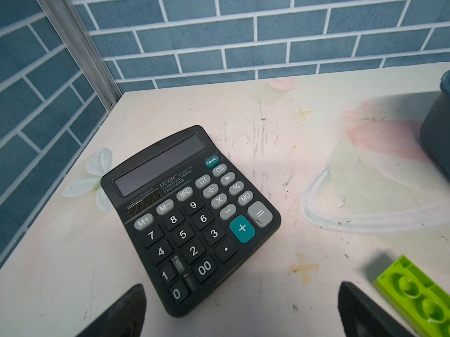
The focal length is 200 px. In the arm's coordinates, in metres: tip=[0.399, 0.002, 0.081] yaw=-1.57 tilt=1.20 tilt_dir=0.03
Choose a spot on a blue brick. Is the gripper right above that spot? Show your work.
Blue brick: at (9, 113)
Going straight down, the gripper lands at: (246, 318)
Offset right in the image ≈ -0.304 m
Offset up in the image ≈ 0.210 m
Image right, in the arm's axes = (cos(yaw), sin(yaw)) = (cos(-1.57), sin(-1.57)) = (0.001, -1.000)
Image up, in the arm's axes = (-sin(yaw), cos(yaw)) = (1.000, 0.001)
Move = offset right × image right + offset up × image up = -0.304 × (0.001, -1.000) + 0.210 × (1.000, 0.001) = (0.210, 0.304) m
New position = tip + move = (0.399, 0.002) + (0.210, 0.304) = (0.609, 0.306) m
Distance to move = √(0.210² + 0.304²) = 0.369 m
Lined up (within 0.02 m)? 0.369 ≥ 0.02, so no
